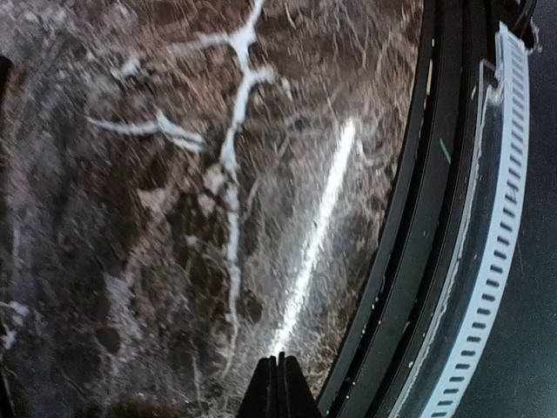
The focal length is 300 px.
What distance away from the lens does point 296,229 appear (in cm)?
15.7

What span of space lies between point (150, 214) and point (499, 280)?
243 mm

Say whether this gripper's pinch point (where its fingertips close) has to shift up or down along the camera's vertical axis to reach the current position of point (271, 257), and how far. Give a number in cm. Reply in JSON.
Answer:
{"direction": "up", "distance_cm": 2.9}

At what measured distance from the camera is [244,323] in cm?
15.2

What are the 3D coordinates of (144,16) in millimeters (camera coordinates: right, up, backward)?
(-78, 119, -146)

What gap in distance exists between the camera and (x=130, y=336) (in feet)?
0.469

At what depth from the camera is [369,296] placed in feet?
0.533

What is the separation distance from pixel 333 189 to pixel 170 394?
0.499 feet

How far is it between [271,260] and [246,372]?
6.7 cm

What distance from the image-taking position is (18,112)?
0.134m

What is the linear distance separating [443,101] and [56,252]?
0.859 ft

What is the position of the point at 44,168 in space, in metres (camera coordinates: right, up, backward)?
(-0.131, 0.024, -0.137)

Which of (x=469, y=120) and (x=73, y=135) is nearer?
(x=73, y=135)

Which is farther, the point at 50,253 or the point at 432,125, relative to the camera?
the point at 432,125

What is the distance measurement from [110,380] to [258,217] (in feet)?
0.436

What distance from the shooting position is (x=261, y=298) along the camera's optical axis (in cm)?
15.4

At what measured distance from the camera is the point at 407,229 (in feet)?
0.545

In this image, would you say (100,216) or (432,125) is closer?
(100,216)

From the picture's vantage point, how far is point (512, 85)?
184mm

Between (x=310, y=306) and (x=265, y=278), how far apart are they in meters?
0.030

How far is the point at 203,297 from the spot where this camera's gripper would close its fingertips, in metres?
0.069

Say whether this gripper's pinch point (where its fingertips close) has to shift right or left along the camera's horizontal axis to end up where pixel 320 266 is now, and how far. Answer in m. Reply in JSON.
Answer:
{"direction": "right", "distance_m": 0.024}

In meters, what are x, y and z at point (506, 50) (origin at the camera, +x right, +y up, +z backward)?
(0.216, 0.147, -0.186)

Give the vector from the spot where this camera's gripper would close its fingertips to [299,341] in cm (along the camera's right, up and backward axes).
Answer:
(1.4, -2.0, -6.4)

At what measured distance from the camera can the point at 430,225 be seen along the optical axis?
6.62 inches
